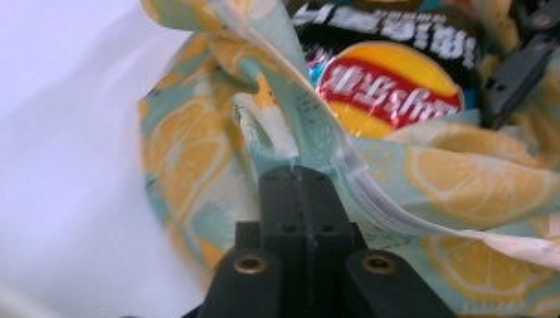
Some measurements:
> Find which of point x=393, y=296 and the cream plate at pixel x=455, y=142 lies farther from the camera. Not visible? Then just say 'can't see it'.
can't see it
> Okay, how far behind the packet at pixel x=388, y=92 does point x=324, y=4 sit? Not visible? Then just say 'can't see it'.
approx. 41 mm
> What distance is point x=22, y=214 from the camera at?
approx. 163 mm
